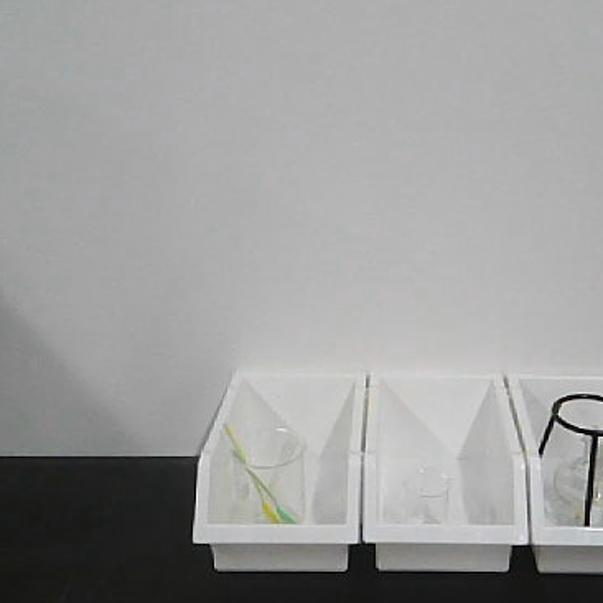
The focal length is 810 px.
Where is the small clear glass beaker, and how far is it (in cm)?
(429, 470), 96.1 cm
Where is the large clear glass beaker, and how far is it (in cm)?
(264, 463), 95.3 cm
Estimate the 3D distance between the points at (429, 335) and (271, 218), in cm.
21.8
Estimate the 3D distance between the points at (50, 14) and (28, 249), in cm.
24.7
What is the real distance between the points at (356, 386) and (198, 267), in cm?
21.9
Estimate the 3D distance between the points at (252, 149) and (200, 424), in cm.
33.0
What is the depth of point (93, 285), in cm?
89.9
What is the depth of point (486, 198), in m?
0.856
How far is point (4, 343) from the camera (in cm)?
93.5
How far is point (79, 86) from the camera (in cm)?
81.6
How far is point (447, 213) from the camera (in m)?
0.861
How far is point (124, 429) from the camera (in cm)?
97.1
